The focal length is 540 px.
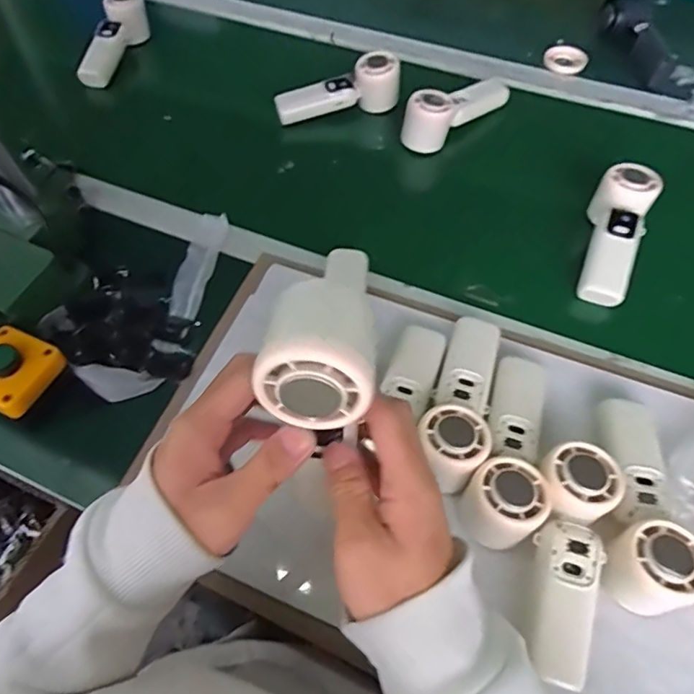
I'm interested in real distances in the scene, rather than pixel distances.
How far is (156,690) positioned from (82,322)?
0.353 meters

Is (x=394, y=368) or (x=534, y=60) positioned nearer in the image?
(x=394, y=368)

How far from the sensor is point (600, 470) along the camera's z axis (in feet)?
1.354

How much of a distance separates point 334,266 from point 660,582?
37.3 centimetres

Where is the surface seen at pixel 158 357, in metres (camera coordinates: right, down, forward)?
(-0.185, 0.010, 0.511)

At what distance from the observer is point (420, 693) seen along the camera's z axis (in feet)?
0.806

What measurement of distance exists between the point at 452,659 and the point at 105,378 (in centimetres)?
38.1

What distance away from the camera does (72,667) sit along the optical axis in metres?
0.269

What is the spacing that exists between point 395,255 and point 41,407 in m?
0.469

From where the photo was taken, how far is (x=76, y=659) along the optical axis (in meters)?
0.267

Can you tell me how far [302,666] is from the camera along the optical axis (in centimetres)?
46.9

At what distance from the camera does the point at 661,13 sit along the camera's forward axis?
86.5 centimetres

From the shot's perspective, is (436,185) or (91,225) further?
(436,185)

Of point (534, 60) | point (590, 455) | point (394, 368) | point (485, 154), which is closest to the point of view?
point (590, 455)

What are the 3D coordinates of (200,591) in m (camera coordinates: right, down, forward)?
(-0.158, 0.263, 0.560)

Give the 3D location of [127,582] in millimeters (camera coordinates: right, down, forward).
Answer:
(-111, 119, 262)

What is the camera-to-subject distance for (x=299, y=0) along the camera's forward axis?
2.910 feet

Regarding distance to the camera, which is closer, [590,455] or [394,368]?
[590,455]

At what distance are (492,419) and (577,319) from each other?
0.195 meters

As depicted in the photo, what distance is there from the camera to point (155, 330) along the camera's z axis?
52.7 centimetres

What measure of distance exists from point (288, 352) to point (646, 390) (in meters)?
0.393

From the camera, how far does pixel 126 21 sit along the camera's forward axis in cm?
76.6

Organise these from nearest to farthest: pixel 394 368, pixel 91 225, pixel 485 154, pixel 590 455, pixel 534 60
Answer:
pixel 590 455 < pixel 394 368 < pixel 91 225 < pixel 485 154 < pixel 534 60
